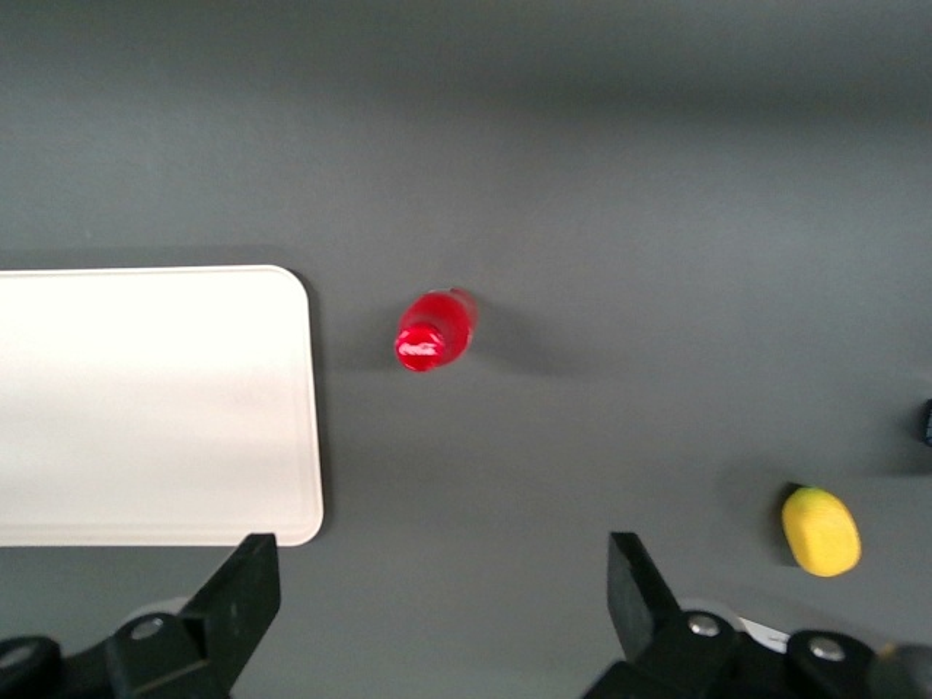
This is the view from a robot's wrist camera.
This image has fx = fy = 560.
For the fingertips to be even with the red cap, the arm must advance 193 mm.
The lateral move that lines the hand up with the red cap is 24 mm to the left.
